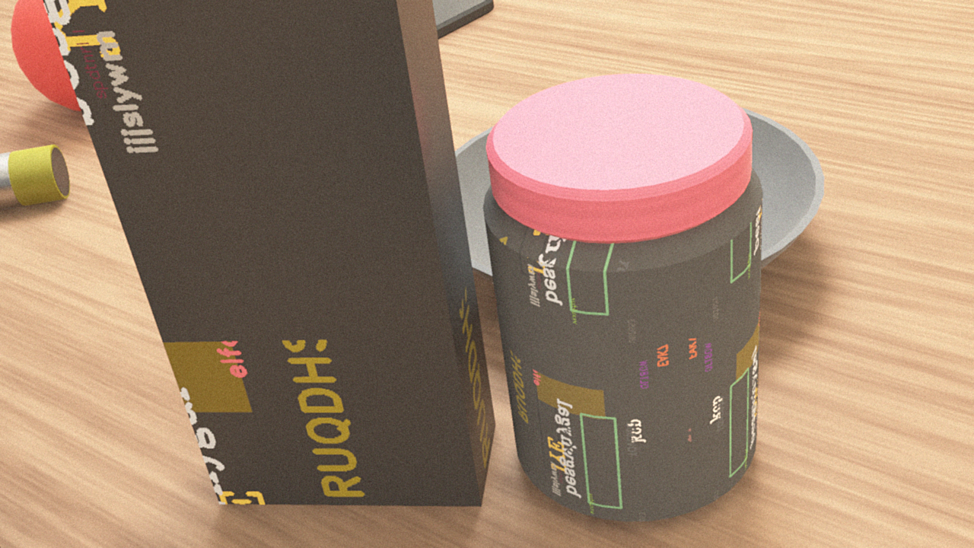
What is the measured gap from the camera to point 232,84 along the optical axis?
0.265 metres

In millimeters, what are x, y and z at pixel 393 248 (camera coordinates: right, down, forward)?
(-24, -7, 286)

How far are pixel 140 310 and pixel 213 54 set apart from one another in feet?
0.693

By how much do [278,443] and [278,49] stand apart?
126mm

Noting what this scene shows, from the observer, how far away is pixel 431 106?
28.2 centimetres

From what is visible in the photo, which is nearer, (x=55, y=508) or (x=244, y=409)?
(x=244, y=409)

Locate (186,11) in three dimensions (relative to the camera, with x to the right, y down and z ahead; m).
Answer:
(-0.069, -0.060, 0.256)

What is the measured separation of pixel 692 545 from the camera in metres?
0.316

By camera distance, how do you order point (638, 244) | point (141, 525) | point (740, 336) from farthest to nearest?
1. point (141, 525)
2. point (740, 336)
3. point (638, 244)

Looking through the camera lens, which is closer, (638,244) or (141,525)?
(638,244)

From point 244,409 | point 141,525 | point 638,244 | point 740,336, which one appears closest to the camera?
point 638,244

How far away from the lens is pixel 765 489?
1.082 feet

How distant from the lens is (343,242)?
11.31 inches

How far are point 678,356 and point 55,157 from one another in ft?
1.171

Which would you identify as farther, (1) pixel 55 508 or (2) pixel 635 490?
(1) pixel 55 508

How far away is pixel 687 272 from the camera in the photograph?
0.272m

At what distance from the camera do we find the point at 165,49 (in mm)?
262

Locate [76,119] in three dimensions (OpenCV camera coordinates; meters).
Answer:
(-0.224, -0.084, 0.612)

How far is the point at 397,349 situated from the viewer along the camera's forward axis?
1.002 ft

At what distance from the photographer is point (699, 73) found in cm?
56.9

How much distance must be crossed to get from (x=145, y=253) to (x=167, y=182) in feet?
0.080

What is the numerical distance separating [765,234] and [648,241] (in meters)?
0.162

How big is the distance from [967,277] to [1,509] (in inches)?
13.39
